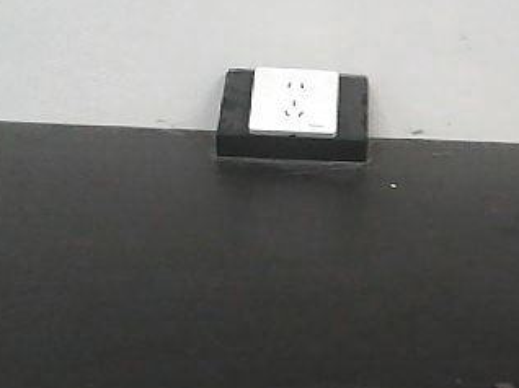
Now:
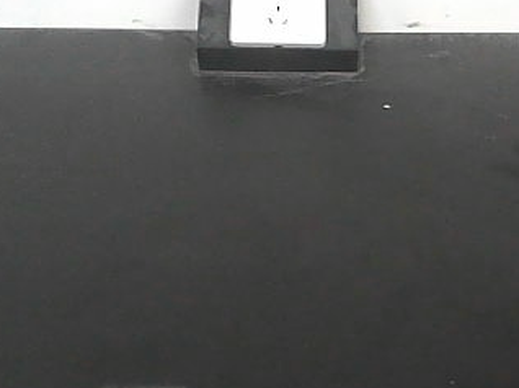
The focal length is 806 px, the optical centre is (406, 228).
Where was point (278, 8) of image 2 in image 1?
[294, 104]
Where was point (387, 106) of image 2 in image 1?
[394, 186]
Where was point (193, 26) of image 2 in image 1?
[213, 126]
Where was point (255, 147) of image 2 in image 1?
[266, 208]
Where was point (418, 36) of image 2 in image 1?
[422, 141]
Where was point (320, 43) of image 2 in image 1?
[332, 133]
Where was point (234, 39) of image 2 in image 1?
[252, 128]
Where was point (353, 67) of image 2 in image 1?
[361, 158]
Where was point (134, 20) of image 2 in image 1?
[160, 120]
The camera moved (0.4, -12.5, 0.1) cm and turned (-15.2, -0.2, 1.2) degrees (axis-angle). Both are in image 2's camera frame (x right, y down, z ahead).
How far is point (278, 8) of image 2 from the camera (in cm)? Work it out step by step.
Match in image 1: (294, 104)
Lens distortion: small
With the camera's turn undone = (294, 104) rotated by (15.2, 0.2, -1.2) degrees = (283, -127)
Shift in y = -127 - 8 = -135 px
Pixels from centre = -127 - 228 = -355 px
Depth = (focal length * move down - pixels from centre * move ahead) / shift = (806 * (-12.5) - (-355) * 0.1) / (-135) = (-10075 - (-35.5)) / (-135) = -10039.5 / (-135) = 74.4 cm
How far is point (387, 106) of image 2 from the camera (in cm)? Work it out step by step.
Match in image 1: (394, 186)
Lens distortion: small
With the camera's turn undone = (394, 186) rotated by (15.2, 0.2, -1.2) degrees = (393, -36)
Shift in y = -36 - 106 = -142 px
Pixels from centre = -36 - 228 = -264 px
Depth = (focal length * move down - pixels from centre * move ahead) / shift = (806 * (-12.5) - (-264) * 0.1) / (-142) = (-10075 - (-26.4)) / (-142) = -10048.6 / (-142) = 70.8 cm
